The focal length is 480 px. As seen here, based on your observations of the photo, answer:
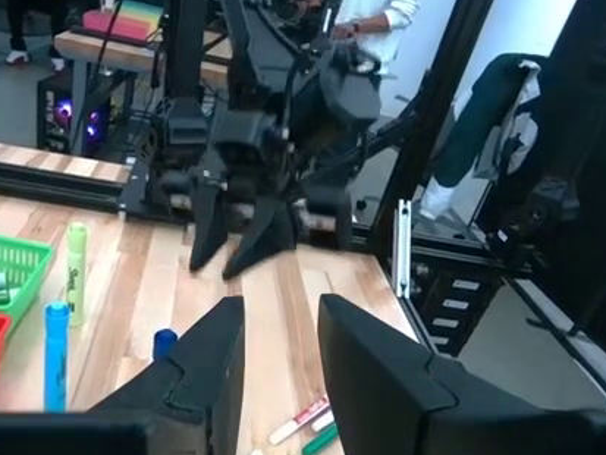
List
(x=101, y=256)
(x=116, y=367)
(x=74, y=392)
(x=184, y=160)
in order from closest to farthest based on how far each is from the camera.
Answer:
(x=74, y=392)
(x=116, y=367)
(x=101, y=256)
(x=184, y=160)

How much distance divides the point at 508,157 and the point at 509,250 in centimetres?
184.9

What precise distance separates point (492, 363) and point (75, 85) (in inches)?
80.54

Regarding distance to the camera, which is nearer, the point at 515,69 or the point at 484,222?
the point at 515,69

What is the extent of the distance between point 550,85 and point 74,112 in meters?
2.31

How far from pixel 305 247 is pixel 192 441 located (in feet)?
2.39

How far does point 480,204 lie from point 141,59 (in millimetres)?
1990

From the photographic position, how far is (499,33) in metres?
2.86

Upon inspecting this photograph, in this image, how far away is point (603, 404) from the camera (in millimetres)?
2036

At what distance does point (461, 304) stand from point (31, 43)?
15.672ft

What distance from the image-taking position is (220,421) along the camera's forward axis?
6.6 cm

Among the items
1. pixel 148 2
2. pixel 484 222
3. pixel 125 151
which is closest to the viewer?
pixel 148 2

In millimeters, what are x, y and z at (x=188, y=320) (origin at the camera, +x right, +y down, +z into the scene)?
(-135, 109, 543)

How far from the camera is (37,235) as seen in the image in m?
0.60

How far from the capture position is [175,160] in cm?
65.3

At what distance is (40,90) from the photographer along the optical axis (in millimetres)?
2231

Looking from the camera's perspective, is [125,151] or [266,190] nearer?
[266,190]

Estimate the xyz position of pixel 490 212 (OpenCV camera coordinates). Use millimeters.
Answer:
(1019, -83, 2764)

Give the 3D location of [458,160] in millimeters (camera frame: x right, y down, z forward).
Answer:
(741, -322, 2418)

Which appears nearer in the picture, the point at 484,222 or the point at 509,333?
the point at 509,333

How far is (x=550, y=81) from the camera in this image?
2.58 meters

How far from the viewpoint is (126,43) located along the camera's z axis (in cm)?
182.1

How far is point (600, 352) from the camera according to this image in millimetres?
2280
